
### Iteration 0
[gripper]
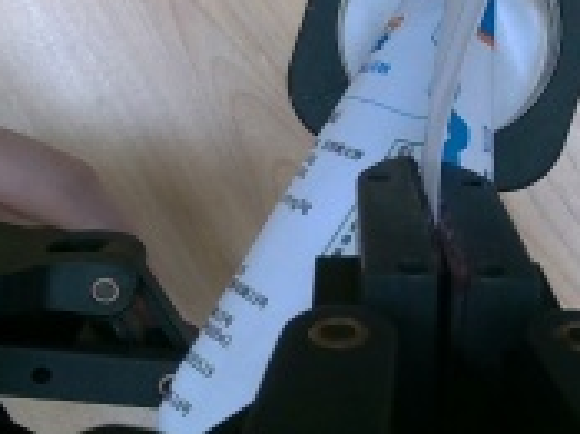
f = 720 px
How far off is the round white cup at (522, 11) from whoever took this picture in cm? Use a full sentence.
Relative to the camera, the round white cup at (522, 11) sits at a depth of 18.1 cm.
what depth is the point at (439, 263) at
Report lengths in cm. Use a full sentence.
The depth of the point at (439, 263) is 8.2 cm.

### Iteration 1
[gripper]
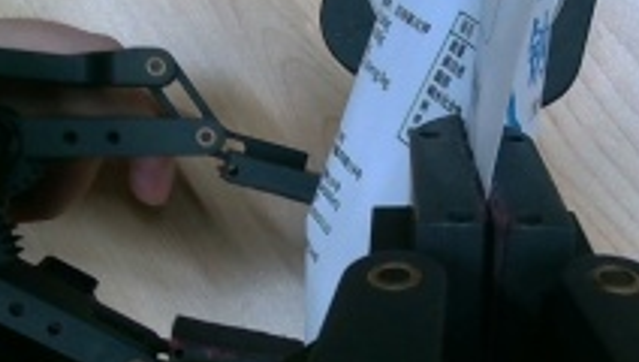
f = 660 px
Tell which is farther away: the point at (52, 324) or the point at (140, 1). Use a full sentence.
Of the point at (52, 324) and the point at (140, 1), the one sitting further away is the point at (140, 1).
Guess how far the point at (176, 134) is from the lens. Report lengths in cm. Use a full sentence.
The point at (176, 134) has a depth from the camera of 17.7 cm.

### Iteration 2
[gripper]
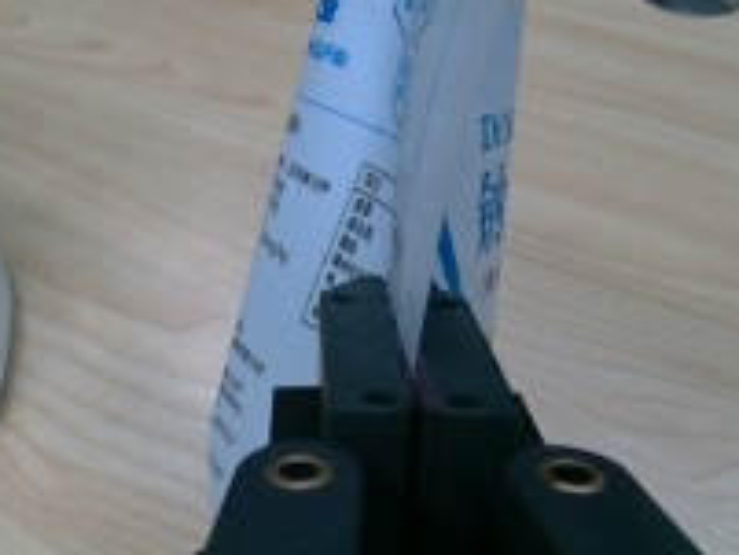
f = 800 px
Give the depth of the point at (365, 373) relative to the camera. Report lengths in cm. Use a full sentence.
As far as I can tell, the point at (365, 373) is 8.5 cm from the camera.
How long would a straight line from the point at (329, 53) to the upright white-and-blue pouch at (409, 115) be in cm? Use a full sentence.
The point at (329, 53) and the upright white-and-blue pouch at (409, 115) are 3.3 cm apart.
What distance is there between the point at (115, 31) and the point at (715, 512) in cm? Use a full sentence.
The 3D distance between the point at (115, 31) and the point at (715, 512) comes to 30.2 cm.
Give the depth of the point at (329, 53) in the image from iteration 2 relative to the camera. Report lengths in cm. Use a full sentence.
From the lens, the point at (329, 53) in the image from iteration 2 is about 12.8 cm away.
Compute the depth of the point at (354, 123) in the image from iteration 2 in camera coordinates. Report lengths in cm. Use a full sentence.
The point at (354, 123) in the image from iteration 2 sits 12.4 cm from the camera.
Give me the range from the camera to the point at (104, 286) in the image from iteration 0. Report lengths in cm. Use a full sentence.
Relative to the camera, the point at (104, 286) in the image from iteration 0 sits at a depth of 13.4 cm.
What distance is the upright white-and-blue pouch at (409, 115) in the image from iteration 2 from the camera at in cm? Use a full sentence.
The upright white-and-blue pouch at (409, 115) in the image from iteration 2 sits 10.0 cm from the camera.
